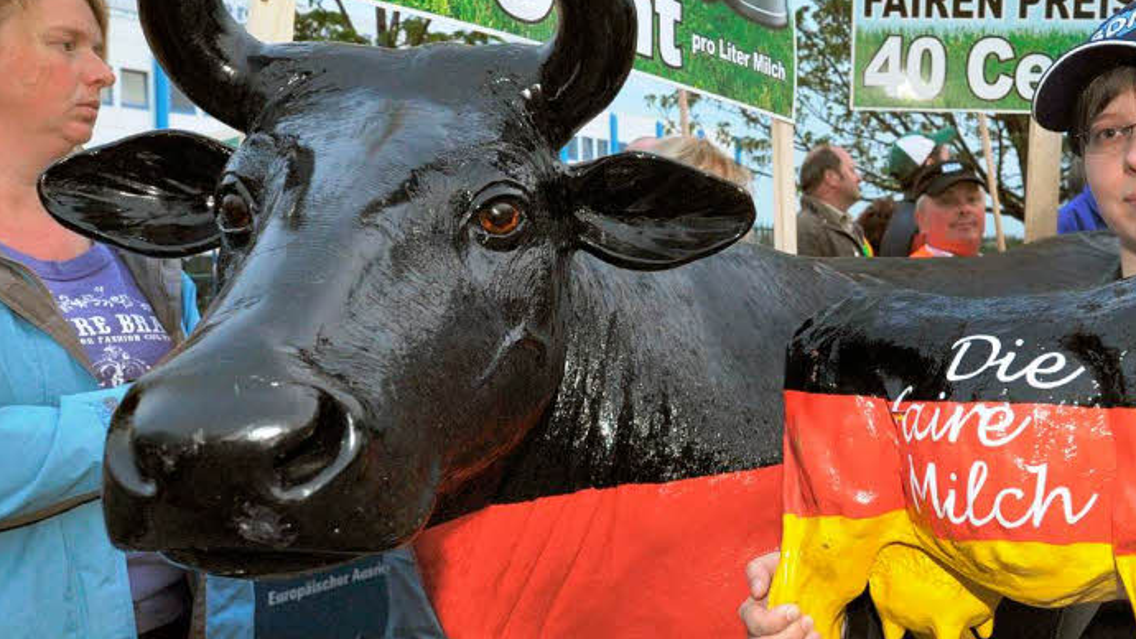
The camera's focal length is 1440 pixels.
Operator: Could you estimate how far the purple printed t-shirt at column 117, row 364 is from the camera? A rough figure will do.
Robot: 160 cm
